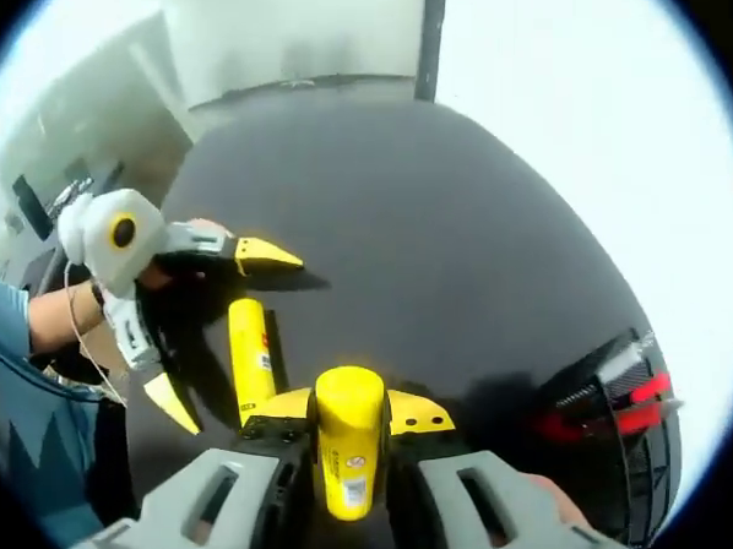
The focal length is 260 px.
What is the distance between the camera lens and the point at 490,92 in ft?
1.495

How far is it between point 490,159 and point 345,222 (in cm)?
34.4

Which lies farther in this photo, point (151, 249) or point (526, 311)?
point (526, 311)

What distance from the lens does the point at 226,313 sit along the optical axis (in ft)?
0.700

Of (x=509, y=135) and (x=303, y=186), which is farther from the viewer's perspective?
(x=509, y=135)

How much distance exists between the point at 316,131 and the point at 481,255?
38.9 centimetres

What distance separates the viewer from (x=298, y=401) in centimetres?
8.8

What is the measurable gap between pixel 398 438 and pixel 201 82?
3.308 feet

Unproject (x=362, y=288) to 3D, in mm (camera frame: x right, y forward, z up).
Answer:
(-4, 240, -13)

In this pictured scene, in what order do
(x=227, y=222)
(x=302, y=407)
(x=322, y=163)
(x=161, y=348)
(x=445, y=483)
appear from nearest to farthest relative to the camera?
(x=445, y=483) → (x=302, y=407) → (x=161, y=348) → (x=227, y=222) → (x=322, y=163)

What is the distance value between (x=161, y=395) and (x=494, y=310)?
0.283 metres

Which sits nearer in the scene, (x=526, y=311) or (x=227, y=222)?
(x=526, y=311)

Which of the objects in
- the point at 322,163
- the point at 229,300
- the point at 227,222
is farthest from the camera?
the point at 322,163

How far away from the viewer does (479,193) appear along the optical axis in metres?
0.353

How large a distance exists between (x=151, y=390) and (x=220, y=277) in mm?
145

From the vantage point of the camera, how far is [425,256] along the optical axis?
268mm

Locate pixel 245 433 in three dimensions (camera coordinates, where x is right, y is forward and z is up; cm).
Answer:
(-3.6, 6.3, -4.9)

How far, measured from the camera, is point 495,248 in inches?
11.18

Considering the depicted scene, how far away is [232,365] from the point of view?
184 mm

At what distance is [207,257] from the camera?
0.185m

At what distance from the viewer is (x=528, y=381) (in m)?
0.187

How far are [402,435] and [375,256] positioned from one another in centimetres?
20.4

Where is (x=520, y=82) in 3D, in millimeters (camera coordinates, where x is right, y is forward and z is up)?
(331, 362, 401)
